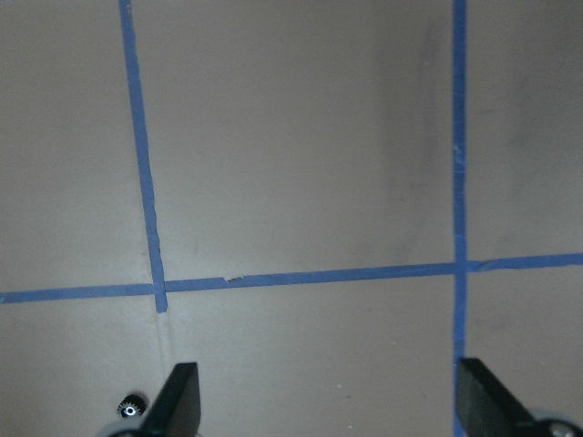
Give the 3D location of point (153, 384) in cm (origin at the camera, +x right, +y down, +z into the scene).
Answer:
(-12.2, 14.5, 36.9)

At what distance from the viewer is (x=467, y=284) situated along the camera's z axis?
34.2 centimetres

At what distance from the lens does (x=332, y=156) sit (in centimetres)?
32.8

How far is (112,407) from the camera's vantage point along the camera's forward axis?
1.231 ft

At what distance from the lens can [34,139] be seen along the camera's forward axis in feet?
1.100

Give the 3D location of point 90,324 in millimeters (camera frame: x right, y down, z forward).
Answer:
(-173, 91, 362)

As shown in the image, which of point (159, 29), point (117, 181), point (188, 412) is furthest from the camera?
point (117, 181)

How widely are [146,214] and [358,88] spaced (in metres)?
0.194

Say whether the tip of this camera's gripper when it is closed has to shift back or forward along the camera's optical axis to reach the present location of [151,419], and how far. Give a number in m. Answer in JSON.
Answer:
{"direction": "back", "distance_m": 0.049}

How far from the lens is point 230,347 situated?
0.360m

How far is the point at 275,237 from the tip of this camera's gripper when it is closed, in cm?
18.8

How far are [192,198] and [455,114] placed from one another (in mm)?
213

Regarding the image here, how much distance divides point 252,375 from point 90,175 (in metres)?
0.213

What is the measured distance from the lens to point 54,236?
1.144ft

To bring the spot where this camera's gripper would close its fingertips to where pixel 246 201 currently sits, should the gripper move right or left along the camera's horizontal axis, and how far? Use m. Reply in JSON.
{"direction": "left", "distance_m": 0.049}

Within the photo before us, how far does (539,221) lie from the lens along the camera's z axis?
33.1 centimetres

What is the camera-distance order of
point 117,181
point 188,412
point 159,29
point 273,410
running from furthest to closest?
point 273,410 → point 117,181 → point 159,29 → point 188,412

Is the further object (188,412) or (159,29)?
(159,29)

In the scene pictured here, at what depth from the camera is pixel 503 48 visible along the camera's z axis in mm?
309

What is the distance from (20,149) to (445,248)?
0.348 metres

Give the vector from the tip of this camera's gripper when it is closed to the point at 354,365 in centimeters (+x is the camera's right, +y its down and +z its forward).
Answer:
(4.0, 6.7, 19.9)

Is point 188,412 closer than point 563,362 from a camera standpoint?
Yes

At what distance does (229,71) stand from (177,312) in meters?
0.200

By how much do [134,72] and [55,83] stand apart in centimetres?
6.4

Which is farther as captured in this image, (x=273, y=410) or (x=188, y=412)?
(x=273, y=410)

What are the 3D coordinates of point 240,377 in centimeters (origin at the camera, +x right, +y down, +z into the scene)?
(-4.5, 13.7, 36.5)

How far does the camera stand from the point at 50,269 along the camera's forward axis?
0.354 m
